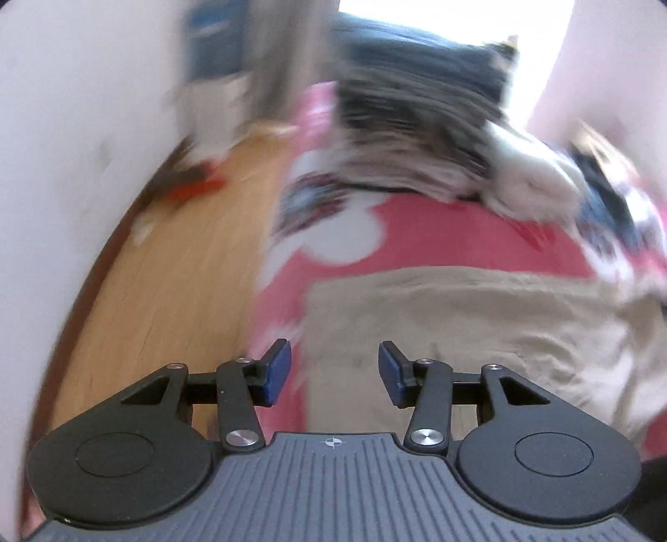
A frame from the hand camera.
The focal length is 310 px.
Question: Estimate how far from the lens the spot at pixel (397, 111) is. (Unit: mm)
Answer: The camera is 315 millimeters from the spot at pixel (397, 111).

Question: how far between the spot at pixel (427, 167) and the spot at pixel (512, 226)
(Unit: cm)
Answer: roughly 17.2 centimeters

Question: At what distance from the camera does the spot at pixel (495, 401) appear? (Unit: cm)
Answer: Around 7.1 centimeters.

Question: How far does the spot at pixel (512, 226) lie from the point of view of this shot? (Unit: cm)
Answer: The depth is 42.7 centimeters.

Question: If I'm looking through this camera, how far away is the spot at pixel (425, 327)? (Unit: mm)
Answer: Roughly 273 millimeters.

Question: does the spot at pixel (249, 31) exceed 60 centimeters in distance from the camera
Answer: yes

